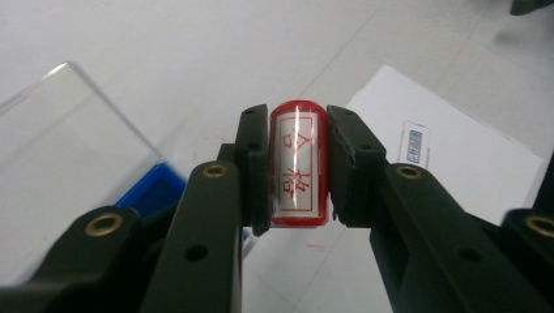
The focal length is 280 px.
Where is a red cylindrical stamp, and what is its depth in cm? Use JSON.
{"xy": [298, 162], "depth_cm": 10.3}
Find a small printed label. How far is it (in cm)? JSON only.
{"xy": [413, 141], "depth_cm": 23.4}
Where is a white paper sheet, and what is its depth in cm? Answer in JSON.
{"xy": [457, 150], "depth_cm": 23.4}
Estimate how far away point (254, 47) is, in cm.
26.6
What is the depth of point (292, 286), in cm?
19.0
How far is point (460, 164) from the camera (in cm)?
22.8
